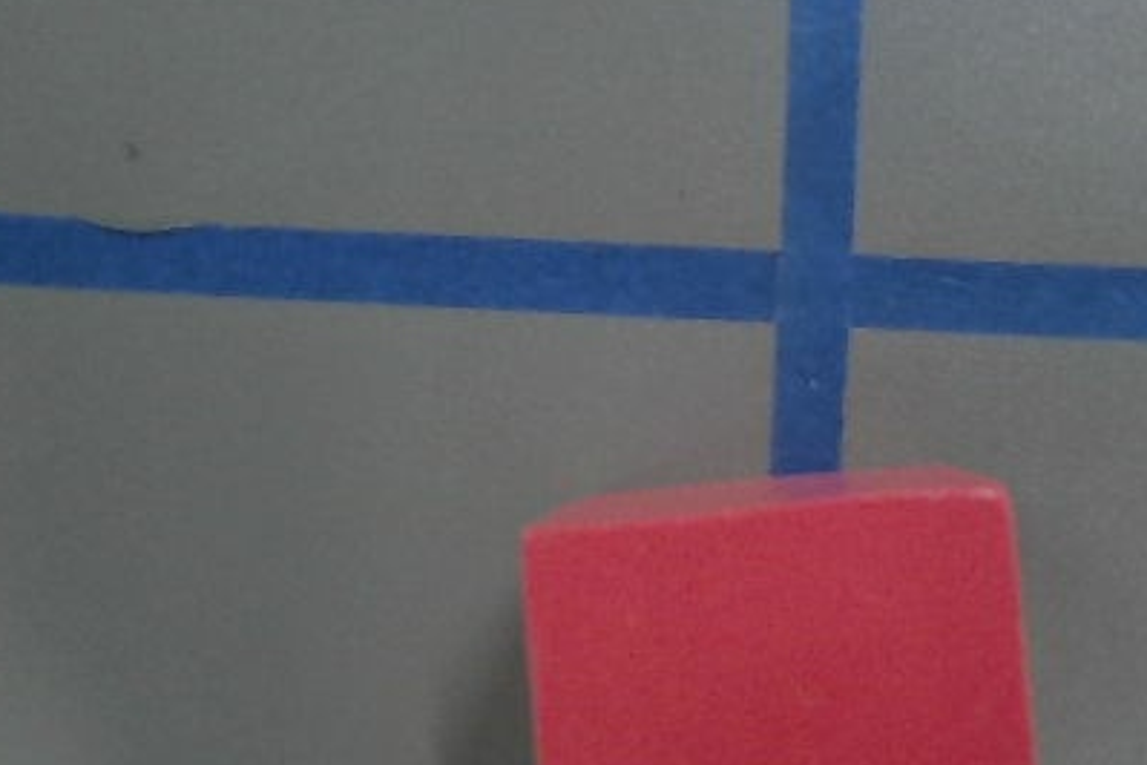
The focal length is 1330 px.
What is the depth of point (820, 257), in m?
0.183
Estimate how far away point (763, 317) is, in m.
0.183
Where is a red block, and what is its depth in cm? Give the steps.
Pixel: (786, 697)
Edge pixels: (541, 763), (1027, 719)
Size in the image = √((1027 - 541)² + (763 - 719)²) = 488 px
Physical size ≈ 5.0 cm
Distance from the camera = focal length · physical size / size in the image = 1330 · 5.0 / 488 = 13.6 cm
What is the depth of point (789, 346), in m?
0.183
